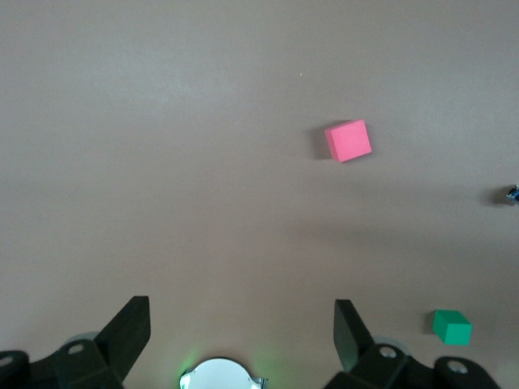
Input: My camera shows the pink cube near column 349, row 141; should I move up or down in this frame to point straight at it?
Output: up
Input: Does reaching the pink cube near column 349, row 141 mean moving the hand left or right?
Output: right
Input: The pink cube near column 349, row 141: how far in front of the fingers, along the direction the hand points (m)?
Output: 0.400
